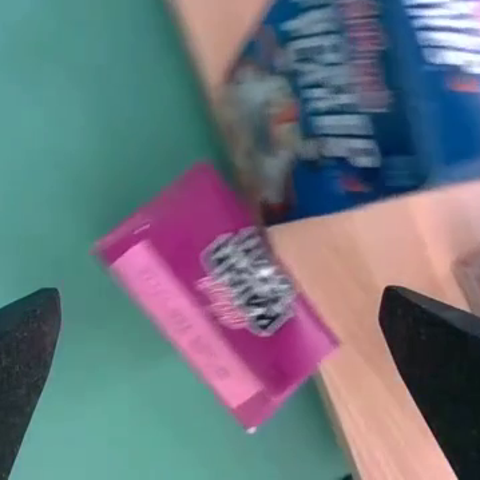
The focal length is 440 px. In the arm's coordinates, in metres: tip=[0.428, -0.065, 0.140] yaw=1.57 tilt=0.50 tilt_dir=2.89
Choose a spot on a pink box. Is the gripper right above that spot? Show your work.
Pink box: pixel (190, 260)
Where the gripper would land: (223, 312)
Offset right in the picture: about -0.009 m
Offset up in the picture: about 0.015 m
Picture right, in the arm's axes = (cos(yaw), sin(yaw)) = (cos(1.57), sin(1.57)) = (0.001, 1.000)
Picture up, in the arm's axes = (-sin(yaw), cos(yaw)) = (-1.000, 0.001)
Move = offset right * picture right + offset up * picture up = -0.009 * (0.001, 1.000) + 0.015 * (-1.000, 0.001) = (-0.015, -0.009) m
Target = tip + move = (0.428, -0.065) + (-0.015, -0.009) = (0.413, -0.074) m
Distance to move = sqrt((-0.015)^2 + (-0.009)^2) = 0.017 m
Lined up (within 0.02 m)? 0.017 < 0.02, so yes
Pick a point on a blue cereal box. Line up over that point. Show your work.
Blue cereal box: pixel (399, 96)
Where the gripper would land: (223, 312)
Offset right in the picture: about 0.035 m
Offset up in the picture: about 0.051 m
Picture right, in the arm's axes = (cos(yaw), sin(yaw)) = (cos(1.57), sin(1.57)) = (0.001, 1.000)
Picture up, in the arm's axes = (-sin(yaw), cos(yaw)) = (-1.000, 0.001)
Move = offset right * picture right + offset up * picture up = 0.035 * (0.001, 1.000) + 0.051 * (-1.000, 0.001) = (-0.051, 0.035) m
Target = tip + move = (0.428, -0.065) + (-0.051, 0.035) = (0.377, -0.030) m
Distance to move = sqrt((-0.051)^2 + 0.035^2) = 0.062 m
Lined up already (within 0.02 m)? 0.062 >= 0.02, so no
